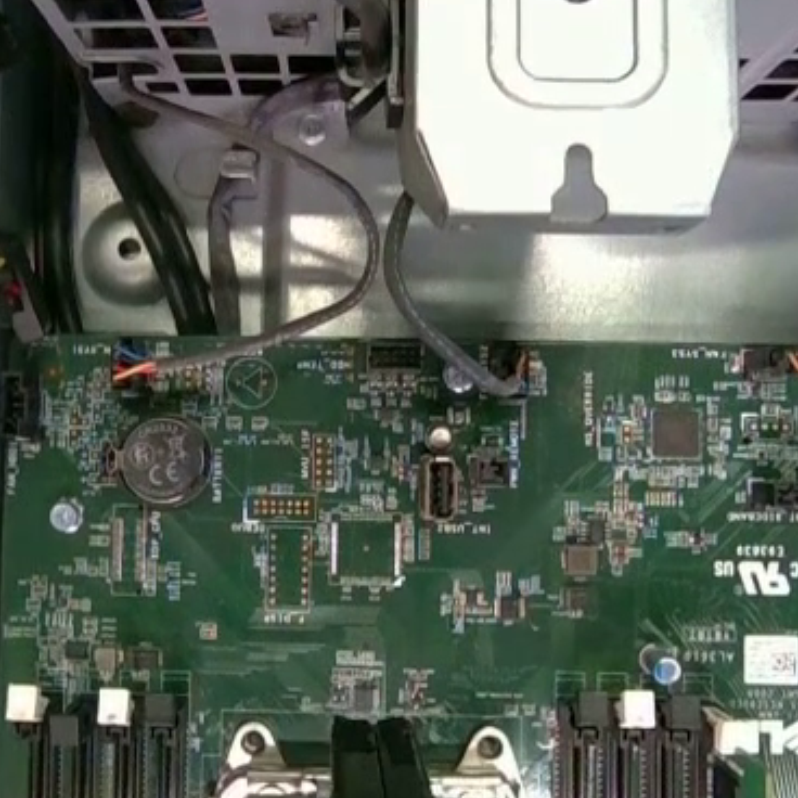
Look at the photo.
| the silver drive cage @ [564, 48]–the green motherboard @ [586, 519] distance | 11.5 cm |
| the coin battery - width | 2.2 cm |
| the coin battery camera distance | 20.2 cm |
